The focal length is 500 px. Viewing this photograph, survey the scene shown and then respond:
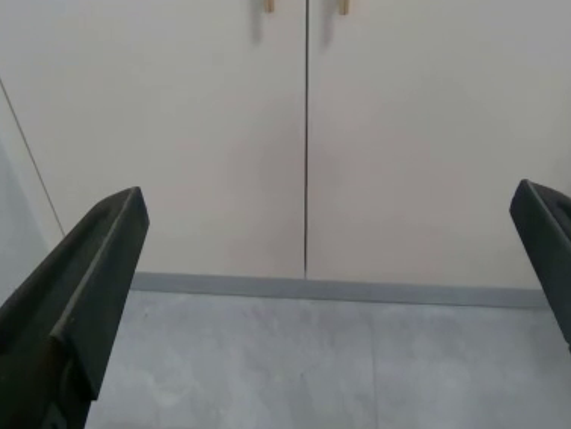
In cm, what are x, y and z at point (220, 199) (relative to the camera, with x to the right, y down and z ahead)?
(-10.1, -2.4, 76.5)

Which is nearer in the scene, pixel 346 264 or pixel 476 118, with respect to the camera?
pixel 476 118

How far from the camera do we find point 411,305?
96.4cm

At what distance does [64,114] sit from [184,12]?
0.234m

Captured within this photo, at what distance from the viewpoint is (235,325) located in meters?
0.943

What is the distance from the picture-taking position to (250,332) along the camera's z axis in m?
0.926

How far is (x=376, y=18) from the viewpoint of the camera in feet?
1.855

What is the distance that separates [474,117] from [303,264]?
371 mm

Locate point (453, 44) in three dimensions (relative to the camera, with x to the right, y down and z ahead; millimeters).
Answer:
(199, -201, 577)

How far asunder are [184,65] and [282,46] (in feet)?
0.422

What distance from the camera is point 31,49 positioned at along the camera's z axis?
2.045 feet

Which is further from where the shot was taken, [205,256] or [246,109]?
[205,256]

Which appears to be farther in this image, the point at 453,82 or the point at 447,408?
the point at 447,408

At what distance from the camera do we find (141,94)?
2.146 feet

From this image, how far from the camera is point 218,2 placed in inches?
22.40

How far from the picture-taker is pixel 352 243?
31.77 inches

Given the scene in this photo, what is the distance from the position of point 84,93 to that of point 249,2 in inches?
10.18
